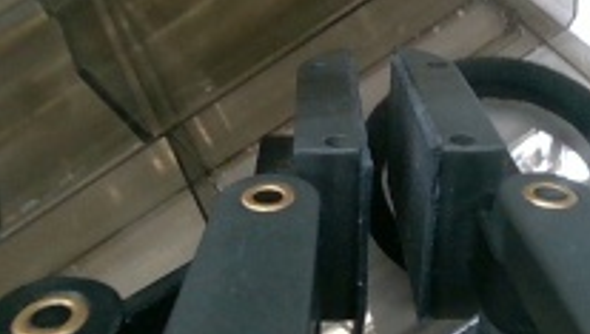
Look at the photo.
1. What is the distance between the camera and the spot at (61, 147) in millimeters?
About 90 mm.
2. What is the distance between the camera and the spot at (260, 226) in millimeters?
About 61 mm.
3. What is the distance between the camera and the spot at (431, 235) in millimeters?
About 72 mm.
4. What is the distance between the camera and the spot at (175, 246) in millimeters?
About 128 mm.
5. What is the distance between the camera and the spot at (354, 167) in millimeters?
About 71 mm.
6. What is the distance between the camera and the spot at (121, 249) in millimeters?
About 133 mm.
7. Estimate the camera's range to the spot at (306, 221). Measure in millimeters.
About 62 mm.
